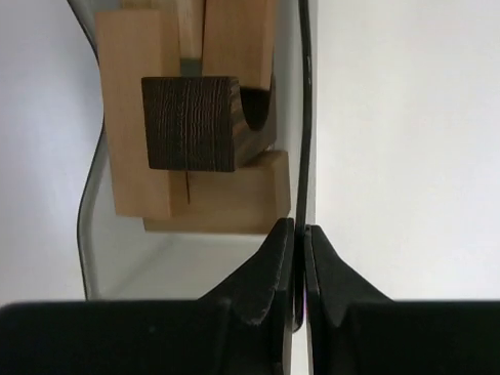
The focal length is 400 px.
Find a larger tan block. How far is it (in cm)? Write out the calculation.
Location: (137, 39)
Edges: (135, 10), (148, 216)
Size in pixels = √((148 - 135)² + (216 - 10)²) = 206 px
Physical size ≈ 6.3 cm
Depth = focal length × physical size / size in pixels = 400 × 6.3 / 206 = 12.2 cm
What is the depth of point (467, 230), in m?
0.280
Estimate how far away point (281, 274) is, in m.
0.093
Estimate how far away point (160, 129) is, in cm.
11.8
